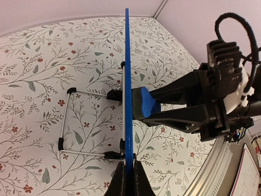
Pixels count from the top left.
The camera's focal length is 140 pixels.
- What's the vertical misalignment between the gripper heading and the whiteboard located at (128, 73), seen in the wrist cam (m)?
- 0.050 metres up
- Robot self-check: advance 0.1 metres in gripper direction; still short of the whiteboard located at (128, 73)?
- no
